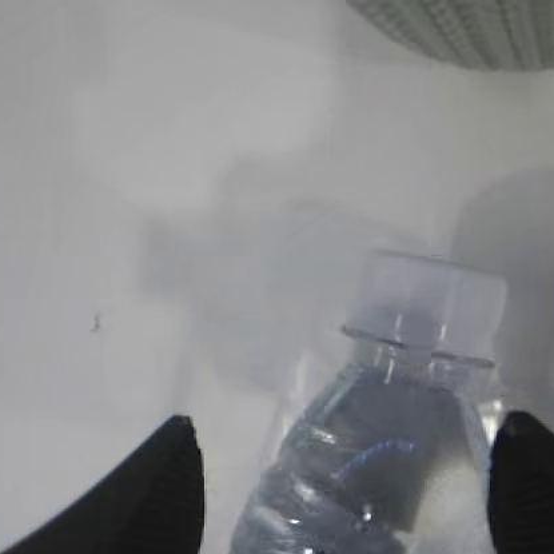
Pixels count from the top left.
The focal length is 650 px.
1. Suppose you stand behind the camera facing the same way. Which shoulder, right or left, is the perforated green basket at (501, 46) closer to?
right
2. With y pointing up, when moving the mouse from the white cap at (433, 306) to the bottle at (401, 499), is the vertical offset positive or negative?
negative
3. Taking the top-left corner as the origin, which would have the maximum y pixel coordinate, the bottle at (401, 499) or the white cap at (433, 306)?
the bottle
